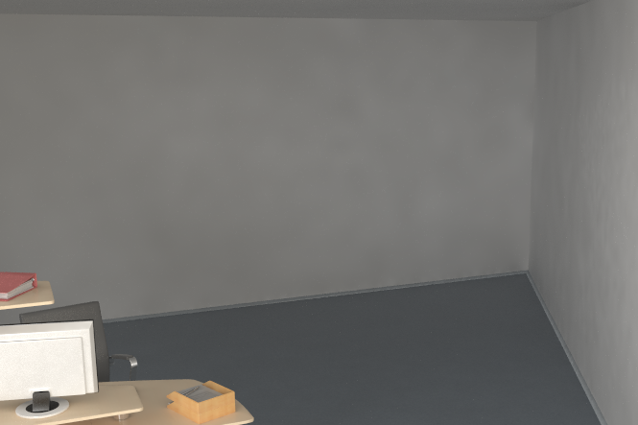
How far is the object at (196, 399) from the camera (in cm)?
450.3
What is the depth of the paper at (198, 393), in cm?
450.7
